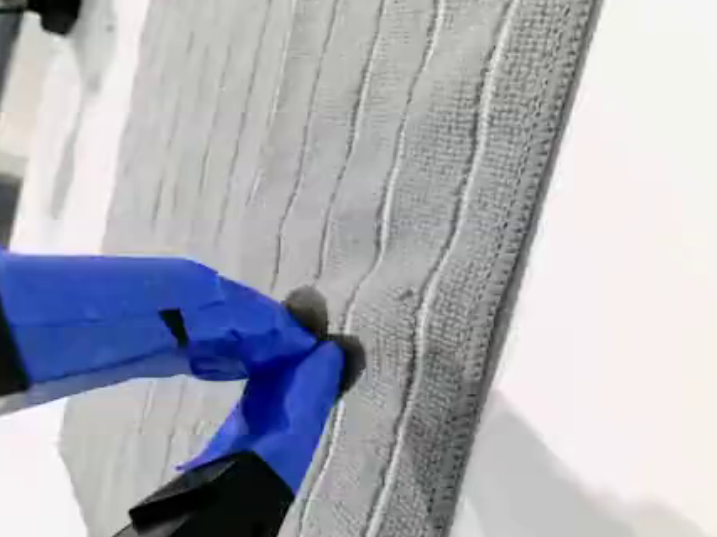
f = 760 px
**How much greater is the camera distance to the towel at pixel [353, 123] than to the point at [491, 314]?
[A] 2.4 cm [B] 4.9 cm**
[B]

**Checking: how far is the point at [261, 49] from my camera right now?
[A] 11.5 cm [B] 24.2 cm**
[B]

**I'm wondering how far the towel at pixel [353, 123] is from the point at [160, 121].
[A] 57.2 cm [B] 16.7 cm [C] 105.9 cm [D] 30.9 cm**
[B]

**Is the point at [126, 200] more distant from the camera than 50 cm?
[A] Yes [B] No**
[B]

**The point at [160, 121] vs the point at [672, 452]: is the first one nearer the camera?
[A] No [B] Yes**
[A]

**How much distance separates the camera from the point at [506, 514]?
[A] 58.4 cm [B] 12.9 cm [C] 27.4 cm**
[B]

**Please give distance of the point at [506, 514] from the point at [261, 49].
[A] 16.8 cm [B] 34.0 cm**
[A]

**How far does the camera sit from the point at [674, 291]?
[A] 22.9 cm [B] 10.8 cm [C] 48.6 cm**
[B]

